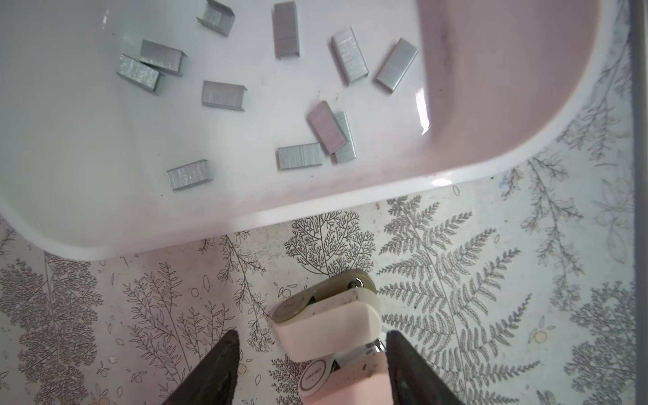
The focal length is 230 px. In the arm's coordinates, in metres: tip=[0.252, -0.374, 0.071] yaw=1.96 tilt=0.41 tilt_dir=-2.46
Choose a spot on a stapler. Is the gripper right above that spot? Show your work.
Stapler: at (327, 319)
Spot straight below the gripper: (319, 306)
Gap right in the image ≈ 0.004 m
Gap up in the image ≈ -0.005 m
Image right, in the arm's axes = (cos(yaw), sin(yaw)) = (cos(1.96), sin(1.96)) = (-0.379, 0.925)
Image up, in the arm's axes = (-sin(yaw), cos(yaw)) = (-0.925, -0.379)
Move = gap right × image right + gap up × image up = 0.004 × (-0.379, 0.925) + (-0.005) × (-0.925, -0.379) = (0.003, 0.006) m
New position = tip + move = (0.252, -0.374) + (0.003, 0.006) = (0.255, -0.368) m
Distance to move = √(0.003² + 0.006²) = 0.007 m
Lined up (within 0.02 m)? 0.007 < 0.02, so yes
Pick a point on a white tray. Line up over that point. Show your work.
White tray: at (500, 78)
Spot straight below the gripper: (319, 306)
Gap right in the image ≈ 0.086 m
Gap up in the image ≈ 0.109 m
Image right, in the arm's axes = (cos(yaw), sin(yaw)) = (cos(1.96), sin(1.96)) = (-0.379, 0.925)
Image up, in the arm's axes = (-sin(yaw), cos(yaw)) = (-0.925, -0.379)
Move = gap right × image right + gap up × image up = 0.086 × (-0.379, 0.925) + 0.109 × (-0.925, -0.379) = (-0.133, 0.038) m
New position = tip + move = (0.252, -0.374) + (-0.133, 0.038) = (0.119, -0.336) m
Distance to move = √((-0.133)² + 0.038²) = 0.138 m
Lined up to begin with (within 0.02 m)? 0.138 ≥ 0.02, so no
